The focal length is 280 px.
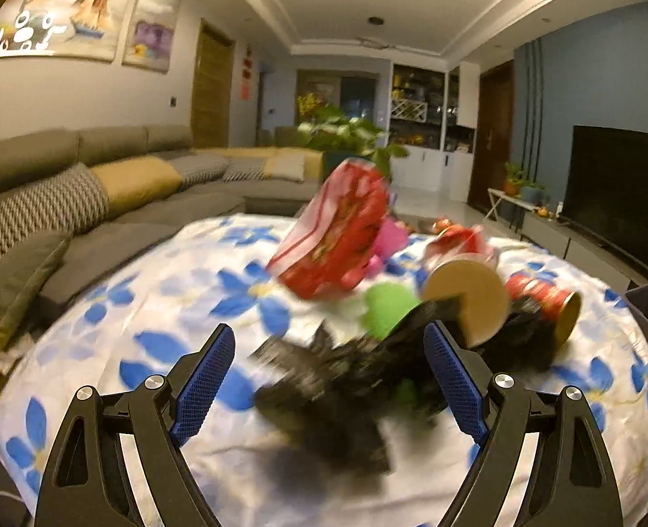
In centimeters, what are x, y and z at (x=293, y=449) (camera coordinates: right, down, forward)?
(-2.0, 11.4, 14.0)

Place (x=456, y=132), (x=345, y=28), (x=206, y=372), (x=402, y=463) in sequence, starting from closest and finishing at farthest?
(x=206, y=372)
(x=402, y=463)
(x=345, y=28)
(x=456, y=132)

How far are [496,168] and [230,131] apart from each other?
12.211ft

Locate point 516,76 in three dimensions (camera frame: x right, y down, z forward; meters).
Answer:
(2.425, -2.351, 2.205)

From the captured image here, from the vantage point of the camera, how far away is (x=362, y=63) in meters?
4.010

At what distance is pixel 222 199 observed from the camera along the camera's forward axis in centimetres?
143.9

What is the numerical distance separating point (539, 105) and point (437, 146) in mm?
2536

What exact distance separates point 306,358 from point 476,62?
196.34 inches

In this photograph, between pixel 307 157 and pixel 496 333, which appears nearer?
pixel 496 333

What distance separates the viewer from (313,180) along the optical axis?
1.999 m

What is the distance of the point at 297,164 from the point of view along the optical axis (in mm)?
2041

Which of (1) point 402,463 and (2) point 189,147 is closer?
(1) point 402,463

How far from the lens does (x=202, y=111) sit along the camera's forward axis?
2.513 m

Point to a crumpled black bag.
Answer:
(333, 390)

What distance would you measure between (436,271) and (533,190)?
2759 millimetres

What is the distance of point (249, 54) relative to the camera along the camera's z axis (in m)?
3.154

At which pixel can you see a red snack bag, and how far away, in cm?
(337,238), 27.2 cm

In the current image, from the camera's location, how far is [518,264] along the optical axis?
1.178 ft

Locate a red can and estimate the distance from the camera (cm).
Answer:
[545, 300], 19.7 cm

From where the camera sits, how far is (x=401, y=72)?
13.050ft
